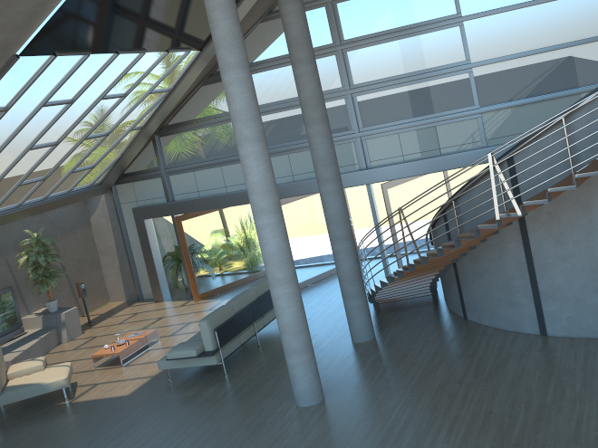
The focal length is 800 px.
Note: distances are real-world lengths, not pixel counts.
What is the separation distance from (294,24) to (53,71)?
3.65 meters

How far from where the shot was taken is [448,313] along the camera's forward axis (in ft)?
42.7

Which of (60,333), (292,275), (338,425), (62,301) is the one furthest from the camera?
(62,301)

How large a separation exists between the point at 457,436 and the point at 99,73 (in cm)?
823

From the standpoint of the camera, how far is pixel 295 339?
10.4m

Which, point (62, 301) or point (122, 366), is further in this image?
point (62, 301)

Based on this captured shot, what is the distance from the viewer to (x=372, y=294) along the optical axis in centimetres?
1277

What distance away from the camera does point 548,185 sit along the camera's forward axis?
33.8 ft

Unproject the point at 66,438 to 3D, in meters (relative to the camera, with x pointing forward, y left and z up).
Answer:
(11.48, 3.18, -2.94)

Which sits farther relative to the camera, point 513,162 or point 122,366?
point 122,366

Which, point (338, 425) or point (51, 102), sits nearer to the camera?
point (338, 425)

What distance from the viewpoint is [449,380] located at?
10.2 metres

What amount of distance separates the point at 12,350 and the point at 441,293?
8308mm

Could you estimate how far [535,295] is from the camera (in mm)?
10892

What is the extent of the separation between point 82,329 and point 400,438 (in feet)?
35.7

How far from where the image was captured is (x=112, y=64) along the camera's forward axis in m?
13.3

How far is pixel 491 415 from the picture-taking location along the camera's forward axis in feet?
29.2

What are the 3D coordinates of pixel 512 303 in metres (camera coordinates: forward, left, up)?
(11.28, -3.02, -1.13)

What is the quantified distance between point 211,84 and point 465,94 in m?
5.51

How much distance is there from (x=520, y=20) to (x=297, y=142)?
5.09 meters

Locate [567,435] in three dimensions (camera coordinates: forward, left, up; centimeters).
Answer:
(803, -270, -213)

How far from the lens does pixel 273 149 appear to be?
55.4 feet

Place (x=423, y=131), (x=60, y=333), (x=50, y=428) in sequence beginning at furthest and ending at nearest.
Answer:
(x=60, y=333) > (x=423, y=131) > (x=50, y=428)
